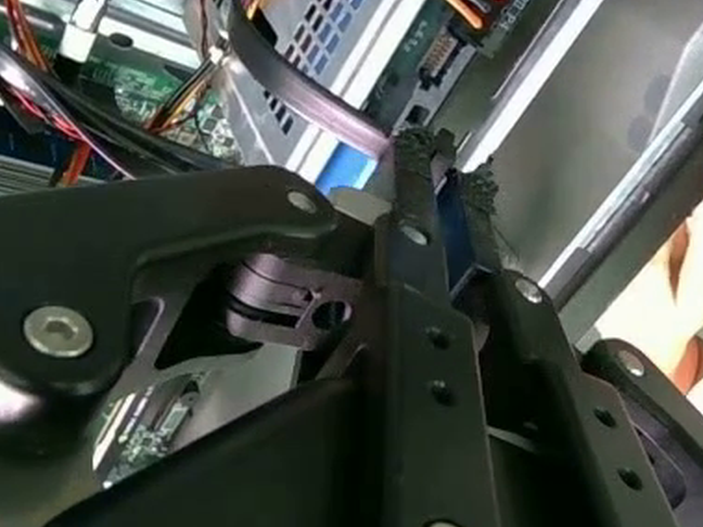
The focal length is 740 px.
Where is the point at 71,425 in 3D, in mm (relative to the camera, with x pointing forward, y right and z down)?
(71, -26, 15)

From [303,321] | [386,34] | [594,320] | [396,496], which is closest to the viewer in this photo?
[396,496]

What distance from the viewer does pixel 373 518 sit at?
0.215 ft

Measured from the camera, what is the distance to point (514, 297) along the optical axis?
0.398ft

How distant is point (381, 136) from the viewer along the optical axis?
0.173 meters

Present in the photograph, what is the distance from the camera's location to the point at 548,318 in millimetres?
120

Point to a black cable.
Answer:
(292, 80)

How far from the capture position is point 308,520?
0.069 m

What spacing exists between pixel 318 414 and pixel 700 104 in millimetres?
155

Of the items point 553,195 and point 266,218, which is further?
point 553,195

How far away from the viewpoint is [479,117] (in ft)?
0.611

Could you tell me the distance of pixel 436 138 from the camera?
0.164 metres

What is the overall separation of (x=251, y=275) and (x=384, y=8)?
3.64 inches

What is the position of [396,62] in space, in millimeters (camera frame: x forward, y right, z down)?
(175, 11, -48)

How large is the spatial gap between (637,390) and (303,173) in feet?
0.344

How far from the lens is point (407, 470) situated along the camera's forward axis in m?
0.069

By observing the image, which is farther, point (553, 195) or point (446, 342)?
point (553, 195)

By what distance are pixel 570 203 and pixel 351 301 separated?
140 millimetres
